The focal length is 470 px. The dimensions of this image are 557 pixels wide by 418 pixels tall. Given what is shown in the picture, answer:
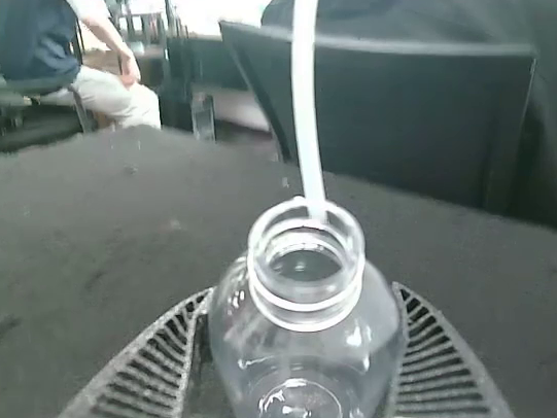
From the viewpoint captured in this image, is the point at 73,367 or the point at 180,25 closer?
the point at 73,367

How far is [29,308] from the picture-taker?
0.366 metres

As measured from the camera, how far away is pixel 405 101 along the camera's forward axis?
716mm

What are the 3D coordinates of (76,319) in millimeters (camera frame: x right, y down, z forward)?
(-151, 83, 351)

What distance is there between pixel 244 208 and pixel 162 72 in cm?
221.8

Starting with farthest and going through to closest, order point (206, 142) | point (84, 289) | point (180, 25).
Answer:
point (180, 25) > point (206, 142) > point (84, 289)

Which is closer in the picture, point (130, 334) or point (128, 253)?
point (130, 334)

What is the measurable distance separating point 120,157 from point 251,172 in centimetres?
20.2

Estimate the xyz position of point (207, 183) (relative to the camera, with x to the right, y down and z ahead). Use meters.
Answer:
(-0.088, -0.031, 0.578)

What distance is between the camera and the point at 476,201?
0.824 m

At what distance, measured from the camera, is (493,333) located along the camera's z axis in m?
0.324

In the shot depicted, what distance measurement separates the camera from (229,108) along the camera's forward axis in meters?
2.671

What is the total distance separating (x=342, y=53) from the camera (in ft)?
2.256

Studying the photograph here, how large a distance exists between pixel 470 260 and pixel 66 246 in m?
0.374

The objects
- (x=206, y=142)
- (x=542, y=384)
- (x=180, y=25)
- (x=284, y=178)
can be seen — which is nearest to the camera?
(x=542, y=384)

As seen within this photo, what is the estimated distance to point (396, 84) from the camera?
0.697 m

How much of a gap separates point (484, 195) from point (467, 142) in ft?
0.396

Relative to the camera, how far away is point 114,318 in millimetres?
352

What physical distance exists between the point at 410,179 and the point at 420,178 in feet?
0.061

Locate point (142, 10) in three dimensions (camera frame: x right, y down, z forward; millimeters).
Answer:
(-688, -1003, 2400)

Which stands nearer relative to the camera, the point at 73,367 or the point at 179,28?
the point at 73,367

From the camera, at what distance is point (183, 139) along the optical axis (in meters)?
0.736

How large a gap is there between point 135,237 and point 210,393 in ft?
0.726
